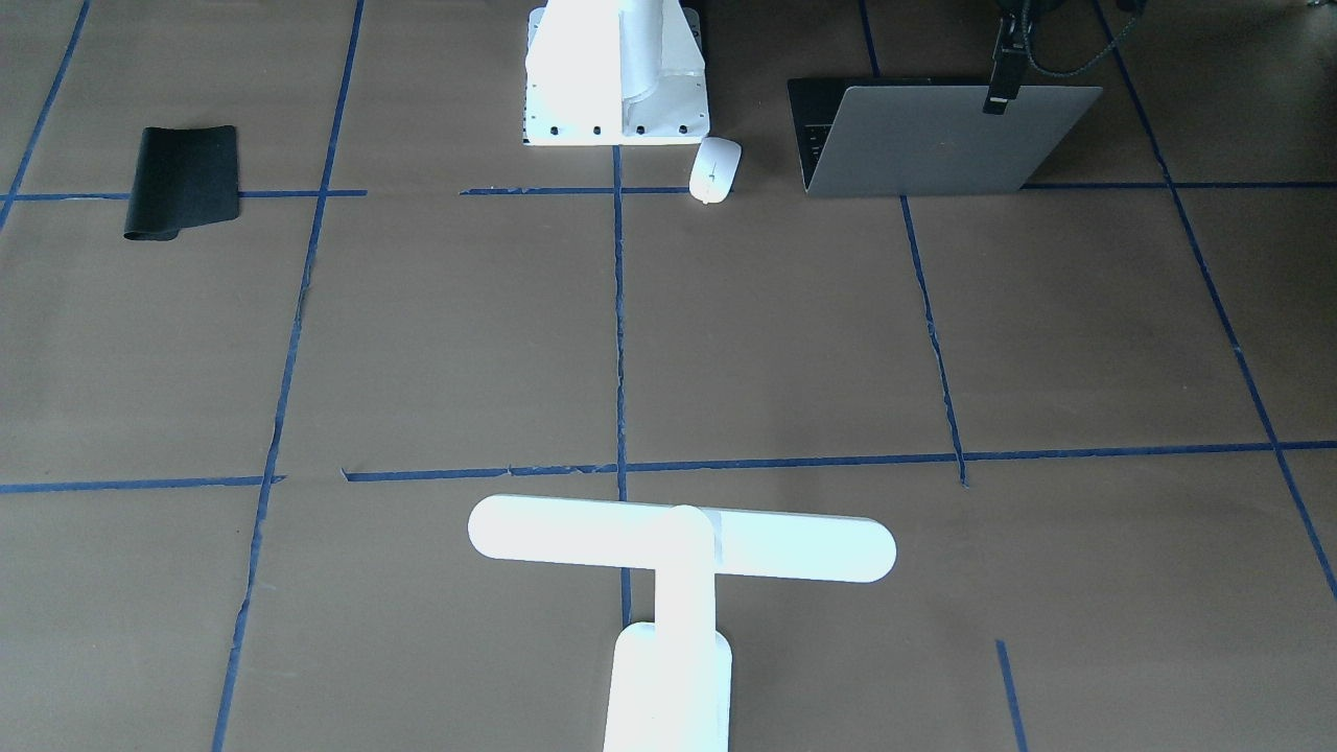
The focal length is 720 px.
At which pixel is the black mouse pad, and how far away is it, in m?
(183, 178), 0.976 m
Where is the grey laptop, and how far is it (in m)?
(864, 136), 0.875 m
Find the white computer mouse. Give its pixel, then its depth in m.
(714, 166), 0.992 m
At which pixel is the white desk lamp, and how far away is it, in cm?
(672, 679), 42.3 cm
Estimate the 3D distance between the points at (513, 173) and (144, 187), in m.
0.48
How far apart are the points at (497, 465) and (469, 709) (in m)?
0.26
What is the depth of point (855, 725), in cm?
73.5
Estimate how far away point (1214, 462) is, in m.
0.87
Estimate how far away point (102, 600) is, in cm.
75.3
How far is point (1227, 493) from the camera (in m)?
0.85
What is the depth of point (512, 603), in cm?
77.0
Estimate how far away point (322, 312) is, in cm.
89.8
